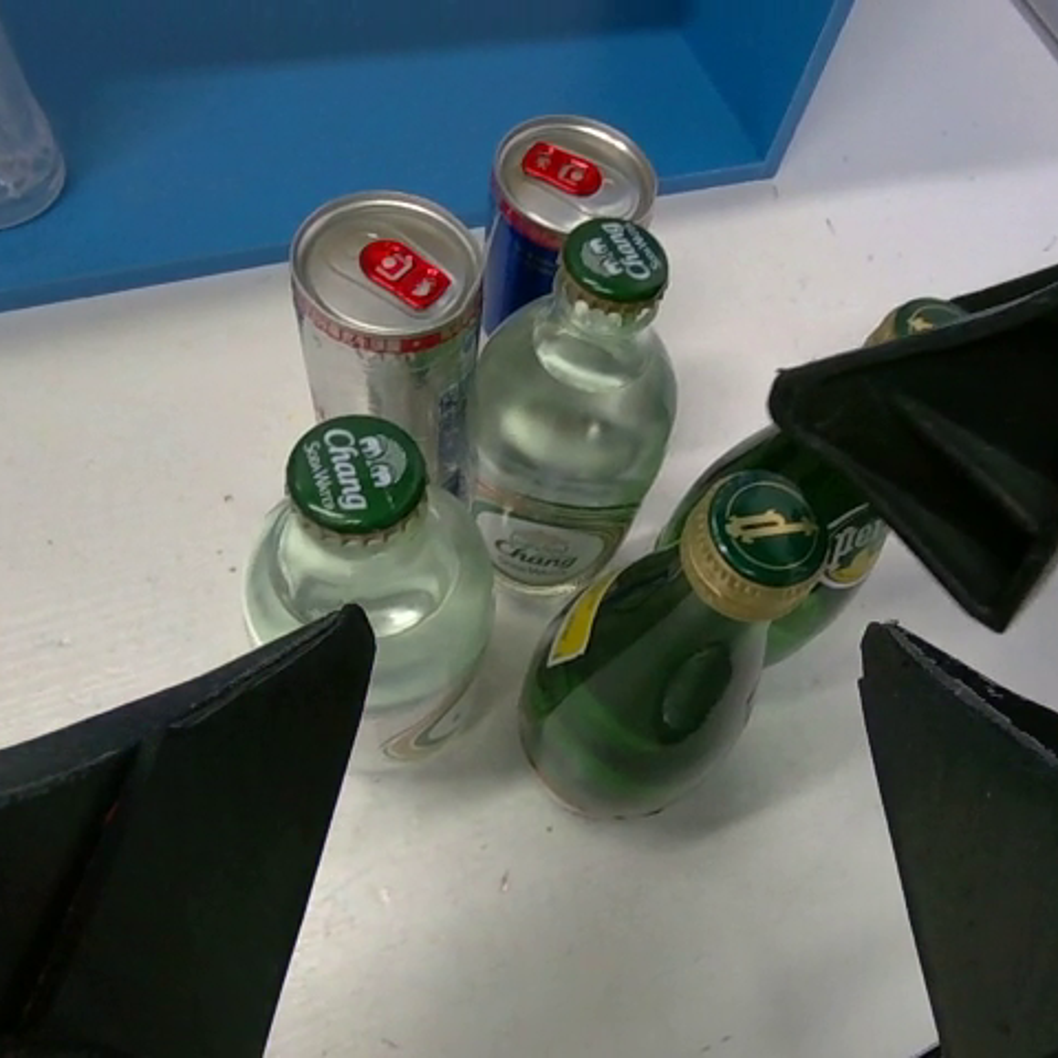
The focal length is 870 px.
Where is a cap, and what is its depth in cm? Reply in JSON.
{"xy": [353, 468], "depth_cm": 17.1}
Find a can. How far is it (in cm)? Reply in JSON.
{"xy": [389, 285], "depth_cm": 23.5}
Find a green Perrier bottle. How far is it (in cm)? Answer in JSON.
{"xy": [735, 571], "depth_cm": 16.9}
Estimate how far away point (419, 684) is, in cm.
22.0
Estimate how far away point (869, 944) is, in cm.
32.1
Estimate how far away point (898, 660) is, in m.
0.130
